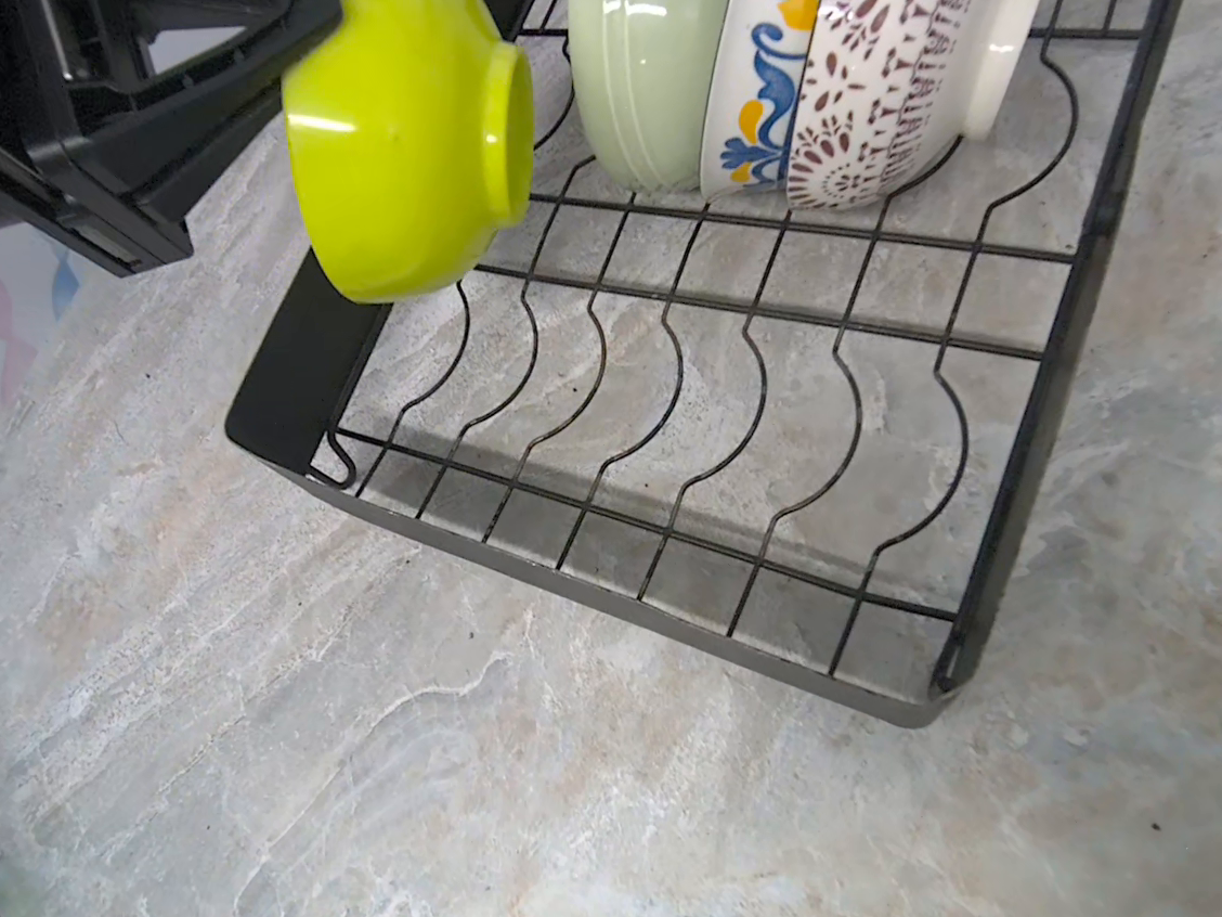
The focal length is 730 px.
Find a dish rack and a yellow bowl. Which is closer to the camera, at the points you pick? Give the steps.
Dish rack: pixel (719, 414), depth ≈ 30.5 cm
Yellow bowl: pixel (410, 107), depth ≈ 21.8 cm
Depths: 21.8 < 30.5
Answer: yellow bowl
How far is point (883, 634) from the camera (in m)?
0.263
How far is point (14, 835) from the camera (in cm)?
38.3
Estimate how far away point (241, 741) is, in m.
0.350
